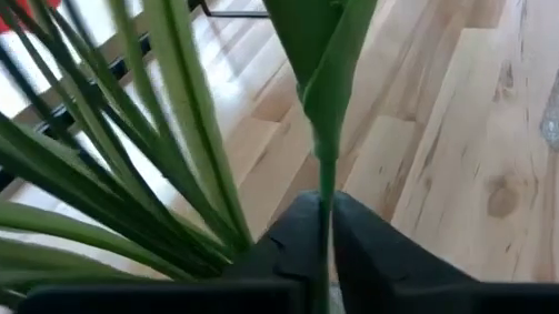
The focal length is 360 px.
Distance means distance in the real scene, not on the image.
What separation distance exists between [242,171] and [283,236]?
0.257 m

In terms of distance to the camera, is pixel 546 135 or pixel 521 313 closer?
pixel 521 313

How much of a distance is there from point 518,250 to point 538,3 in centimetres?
28.6

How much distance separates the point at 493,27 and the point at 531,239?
236mm

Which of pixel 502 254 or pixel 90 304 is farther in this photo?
pixel 502 254

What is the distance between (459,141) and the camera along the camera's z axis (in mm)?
281

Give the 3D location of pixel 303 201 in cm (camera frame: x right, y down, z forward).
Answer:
(0.7, 1.2, 9.8)

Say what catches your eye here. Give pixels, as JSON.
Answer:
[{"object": "thin green stem", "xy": [325, 211]}, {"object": "green flower stem", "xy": [325, 183]}, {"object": "folded leaf", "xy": [328, 32]}]

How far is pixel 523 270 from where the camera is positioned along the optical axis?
211mm

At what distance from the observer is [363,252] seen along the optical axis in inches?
2.98

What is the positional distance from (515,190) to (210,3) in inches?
20.16

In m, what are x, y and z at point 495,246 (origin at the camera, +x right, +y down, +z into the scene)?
(0.138, 0.058, 0.224)

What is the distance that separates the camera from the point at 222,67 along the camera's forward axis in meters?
0.450

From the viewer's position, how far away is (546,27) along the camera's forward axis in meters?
0.332

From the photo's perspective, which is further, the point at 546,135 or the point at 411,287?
the point at 546,135

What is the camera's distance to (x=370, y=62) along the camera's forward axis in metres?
0.374

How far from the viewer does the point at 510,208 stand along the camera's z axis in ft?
0.775

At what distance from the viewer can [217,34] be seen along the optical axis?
0.508 meters
